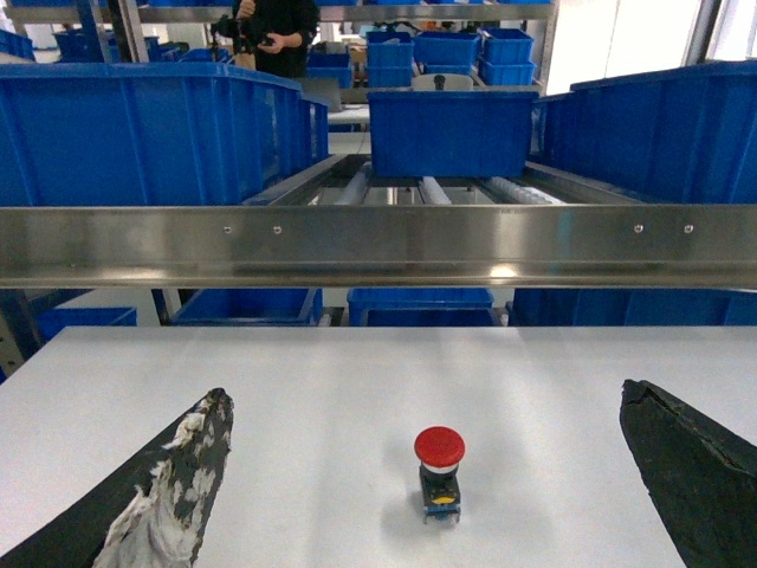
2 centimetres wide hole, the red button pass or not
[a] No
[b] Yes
a
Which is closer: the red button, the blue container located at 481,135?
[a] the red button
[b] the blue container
a
